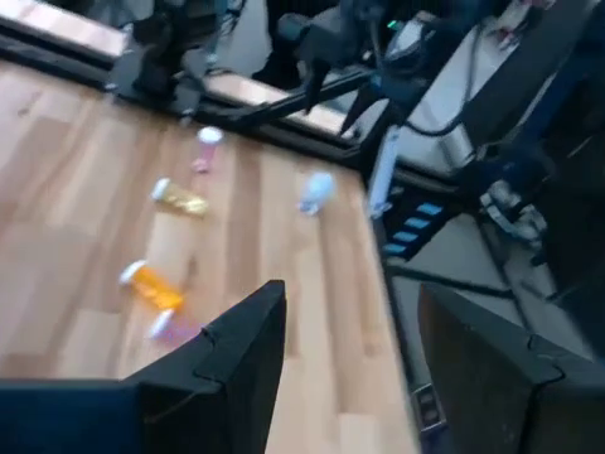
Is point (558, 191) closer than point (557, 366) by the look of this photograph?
No

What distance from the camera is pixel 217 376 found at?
2.37 inches

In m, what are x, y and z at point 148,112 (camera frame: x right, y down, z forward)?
(-0.228, -0.169, 0.617)

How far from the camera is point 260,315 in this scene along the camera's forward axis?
0.082 metres

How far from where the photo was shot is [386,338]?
1.684ft

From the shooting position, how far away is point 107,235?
455 mm

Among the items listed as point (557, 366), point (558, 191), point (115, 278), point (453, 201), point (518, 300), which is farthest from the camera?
point (558, 191)

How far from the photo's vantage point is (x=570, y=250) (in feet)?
7.175

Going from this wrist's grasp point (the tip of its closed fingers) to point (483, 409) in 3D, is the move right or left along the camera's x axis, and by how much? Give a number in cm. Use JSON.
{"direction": "right", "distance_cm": 1.7}

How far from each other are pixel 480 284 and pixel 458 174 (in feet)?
4.526

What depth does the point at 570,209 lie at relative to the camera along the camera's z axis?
2216 mm

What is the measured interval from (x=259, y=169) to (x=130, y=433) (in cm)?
61.0

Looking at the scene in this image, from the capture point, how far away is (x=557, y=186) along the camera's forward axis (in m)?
2.308

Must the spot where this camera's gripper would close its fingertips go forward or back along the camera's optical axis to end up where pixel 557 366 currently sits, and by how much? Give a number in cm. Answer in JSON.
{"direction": "back", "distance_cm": 4.8}

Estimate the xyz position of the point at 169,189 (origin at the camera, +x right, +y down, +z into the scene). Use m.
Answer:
(-0.167, -0.047, 0.525)

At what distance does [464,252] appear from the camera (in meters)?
2.128

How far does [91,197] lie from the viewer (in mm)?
480

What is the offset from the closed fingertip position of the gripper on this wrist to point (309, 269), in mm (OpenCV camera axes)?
(-6, 36, 430)

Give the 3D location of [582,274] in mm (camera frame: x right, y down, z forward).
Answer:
(1506, 254, 2099)

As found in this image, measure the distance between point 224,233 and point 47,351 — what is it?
0.227 metres

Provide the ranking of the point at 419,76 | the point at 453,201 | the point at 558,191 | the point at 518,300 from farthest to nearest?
the point at 558,191
the point at 518,300
the point at 453,201
the point at 419,76

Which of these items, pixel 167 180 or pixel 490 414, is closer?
pixel 490 414

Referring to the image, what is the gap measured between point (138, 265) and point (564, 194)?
250.3 centimetres

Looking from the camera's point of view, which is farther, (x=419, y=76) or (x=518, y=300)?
(x=518, y=300)

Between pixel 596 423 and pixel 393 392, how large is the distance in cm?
45.6

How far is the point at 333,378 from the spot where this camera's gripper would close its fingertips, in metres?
0.369

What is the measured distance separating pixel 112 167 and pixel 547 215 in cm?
249.5
